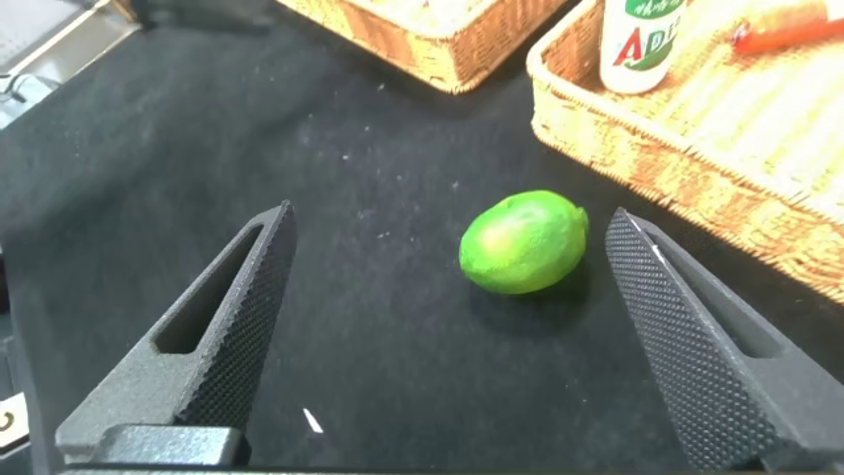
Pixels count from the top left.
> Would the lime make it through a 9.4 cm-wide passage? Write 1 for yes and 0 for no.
1
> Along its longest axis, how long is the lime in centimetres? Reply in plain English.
The estimate for the length of the lime is 8.5 cm.
